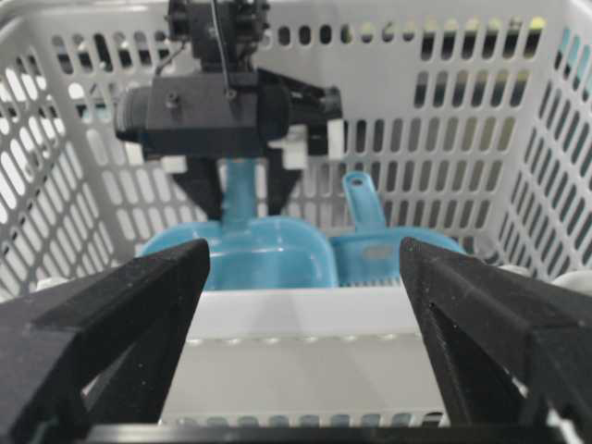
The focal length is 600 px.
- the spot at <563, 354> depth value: 7.9 centimetres
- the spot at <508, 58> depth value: 40.6 centimetres
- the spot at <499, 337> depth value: 9.4 centimetres
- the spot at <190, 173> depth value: 38.0 centimetres
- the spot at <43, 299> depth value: 10.0 centimetres
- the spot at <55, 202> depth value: 42.4 centimetres
